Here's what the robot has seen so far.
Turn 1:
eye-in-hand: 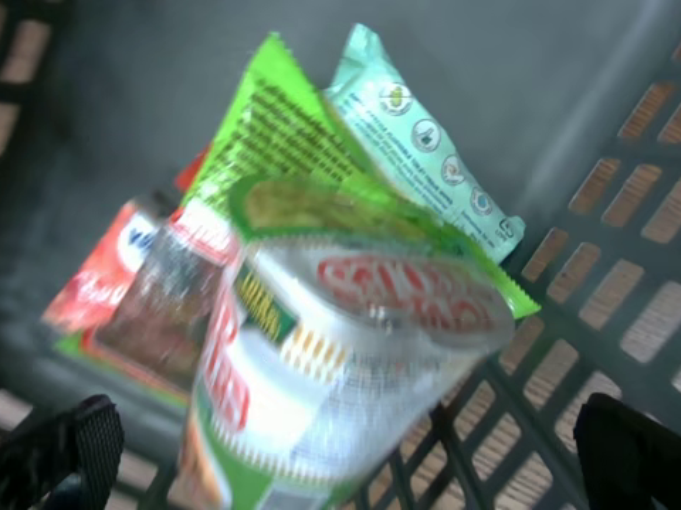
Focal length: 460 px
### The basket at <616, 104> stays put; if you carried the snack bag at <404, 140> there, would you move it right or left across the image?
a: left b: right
b

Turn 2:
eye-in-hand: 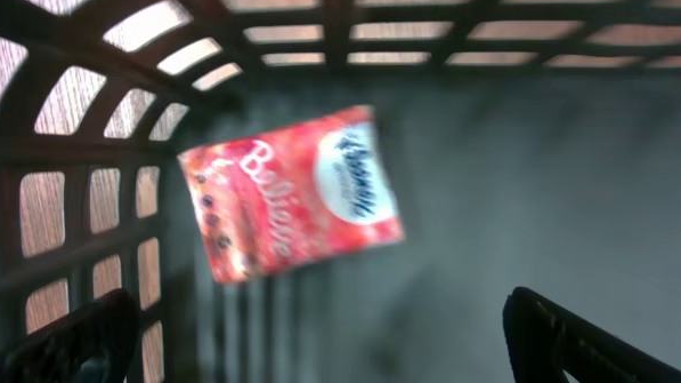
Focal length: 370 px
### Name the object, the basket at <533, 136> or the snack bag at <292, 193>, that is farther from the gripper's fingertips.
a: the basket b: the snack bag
a

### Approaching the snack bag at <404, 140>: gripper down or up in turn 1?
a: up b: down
a

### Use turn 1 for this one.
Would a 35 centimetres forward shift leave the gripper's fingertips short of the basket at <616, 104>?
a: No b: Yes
a

